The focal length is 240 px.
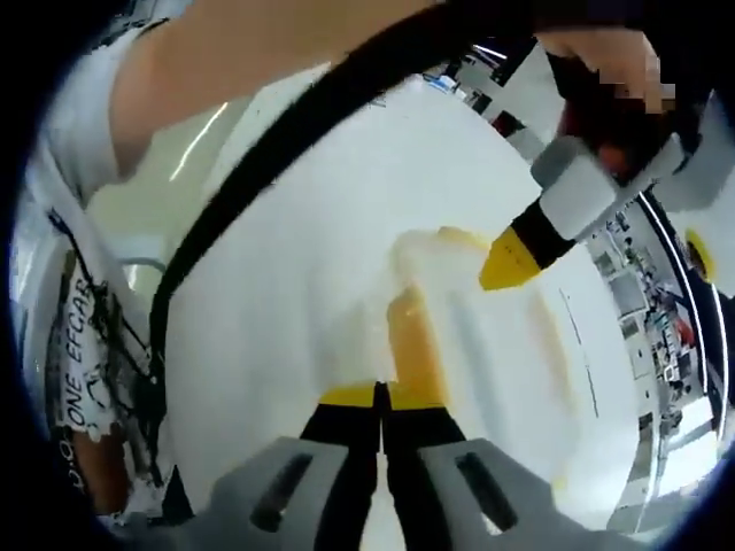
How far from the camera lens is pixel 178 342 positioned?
11.5 centimetres

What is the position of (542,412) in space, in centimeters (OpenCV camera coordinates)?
(19.8, 16.7, 21.3)

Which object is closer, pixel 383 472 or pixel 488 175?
pixel 383 472

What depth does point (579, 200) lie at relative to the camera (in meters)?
0.063

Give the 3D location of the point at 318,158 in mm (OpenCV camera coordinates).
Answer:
(-78, -148, 271)

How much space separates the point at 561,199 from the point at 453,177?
0.372 meters

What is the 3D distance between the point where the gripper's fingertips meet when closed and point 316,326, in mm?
72

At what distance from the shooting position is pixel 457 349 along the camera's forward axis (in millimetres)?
209

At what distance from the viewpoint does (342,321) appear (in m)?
0.178

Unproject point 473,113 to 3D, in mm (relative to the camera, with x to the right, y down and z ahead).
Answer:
(588, -1040, 1199)

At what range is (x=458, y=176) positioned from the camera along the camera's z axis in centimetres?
41.8

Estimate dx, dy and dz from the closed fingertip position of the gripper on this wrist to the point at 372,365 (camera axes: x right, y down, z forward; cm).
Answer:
(-1.7, 1.0, 4.1)

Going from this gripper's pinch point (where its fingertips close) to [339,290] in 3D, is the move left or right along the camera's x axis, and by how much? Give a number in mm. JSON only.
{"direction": "left", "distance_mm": 44}

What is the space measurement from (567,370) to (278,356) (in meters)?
0.399

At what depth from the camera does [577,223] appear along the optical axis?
0.222 feet

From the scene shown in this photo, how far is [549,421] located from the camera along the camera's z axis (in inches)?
8.26

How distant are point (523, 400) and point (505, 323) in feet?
0.314

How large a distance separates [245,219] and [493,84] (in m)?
4.129

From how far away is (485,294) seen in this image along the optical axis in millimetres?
266

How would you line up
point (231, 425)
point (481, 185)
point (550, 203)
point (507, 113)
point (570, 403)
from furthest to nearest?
1. point (507, 113)
2. point (481, 185)
3. point (570, 403)
4. point (231, 425)
5. point (550, 203)

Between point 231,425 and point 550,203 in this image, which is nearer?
point 550,203

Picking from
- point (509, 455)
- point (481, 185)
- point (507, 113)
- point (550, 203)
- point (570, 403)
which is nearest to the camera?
point (550, 203)

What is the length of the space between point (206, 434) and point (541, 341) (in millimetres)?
377

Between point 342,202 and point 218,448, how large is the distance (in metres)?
0.244

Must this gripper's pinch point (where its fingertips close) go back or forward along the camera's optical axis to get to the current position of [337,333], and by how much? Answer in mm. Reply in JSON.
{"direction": "forward", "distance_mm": 43}

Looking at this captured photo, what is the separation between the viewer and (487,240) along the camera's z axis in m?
0.333
